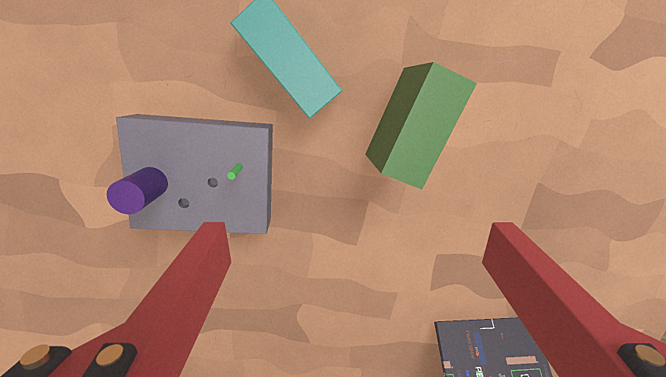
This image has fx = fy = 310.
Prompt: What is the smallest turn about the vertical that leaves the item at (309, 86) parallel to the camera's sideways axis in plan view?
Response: ~51 deg

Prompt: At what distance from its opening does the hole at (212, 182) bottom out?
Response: ~5mm

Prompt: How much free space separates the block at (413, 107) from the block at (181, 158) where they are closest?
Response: ~64mm

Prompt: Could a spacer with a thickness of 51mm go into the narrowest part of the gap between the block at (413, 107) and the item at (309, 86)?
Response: No

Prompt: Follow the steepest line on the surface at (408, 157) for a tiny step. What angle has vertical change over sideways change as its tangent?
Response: ~0 deg

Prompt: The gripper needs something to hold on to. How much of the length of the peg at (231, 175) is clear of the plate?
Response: ~21mm

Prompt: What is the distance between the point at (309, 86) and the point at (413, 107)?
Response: ~59mm

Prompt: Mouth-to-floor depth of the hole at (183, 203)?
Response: ~5mm

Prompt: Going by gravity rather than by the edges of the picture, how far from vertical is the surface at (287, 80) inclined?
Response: ~90 deg

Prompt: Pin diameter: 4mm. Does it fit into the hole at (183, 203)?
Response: Yes

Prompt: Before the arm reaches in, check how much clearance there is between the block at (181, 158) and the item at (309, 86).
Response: ~22mm

